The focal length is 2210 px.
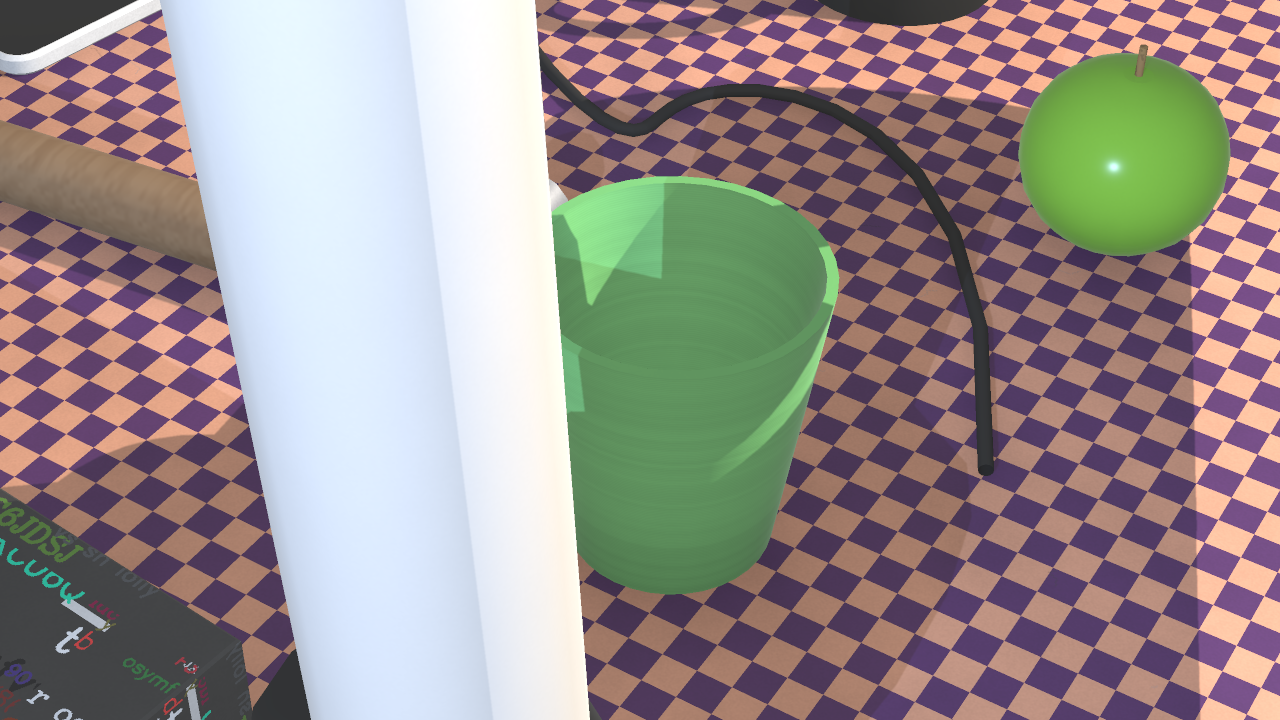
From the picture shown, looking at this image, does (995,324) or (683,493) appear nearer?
(683,493)

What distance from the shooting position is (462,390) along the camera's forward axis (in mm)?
315

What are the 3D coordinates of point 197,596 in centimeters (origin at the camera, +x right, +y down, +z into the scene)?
(-11.8, 6.3, 59.0)

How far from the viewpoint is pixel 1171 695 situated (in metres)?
0.57

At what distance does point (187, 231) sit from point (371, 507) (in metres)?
0.37

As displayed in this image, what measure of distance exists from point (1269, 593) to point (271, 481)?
1.128 ft

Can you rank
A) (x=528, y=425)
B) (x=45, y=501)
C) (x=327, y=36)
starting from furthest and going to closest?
(x=45, y=501) → (x=528, y=425) → (x=327, y=36)

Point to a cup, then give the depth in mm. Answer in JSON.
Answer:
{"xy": [685, 434], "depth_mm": 542}

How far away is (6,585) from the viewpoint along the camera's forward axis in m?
0.51

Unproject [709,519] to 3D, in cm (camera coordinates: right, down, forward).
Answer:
(1.8, 4.1, 57.0)

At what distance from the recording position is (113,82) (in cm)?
77.3

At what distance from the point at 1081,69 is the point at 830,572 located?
0.19m

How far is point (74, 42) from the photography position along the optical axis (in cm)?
78.2

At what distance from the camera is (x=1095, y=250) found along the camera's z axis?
0.69 meters

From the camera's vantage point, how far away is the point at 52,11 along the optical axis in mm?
792

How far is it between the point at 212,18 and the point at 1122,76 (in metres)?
0.45

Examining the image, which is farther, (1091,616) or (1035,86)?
(1035,86)

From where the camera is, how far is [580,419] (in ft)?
1.81
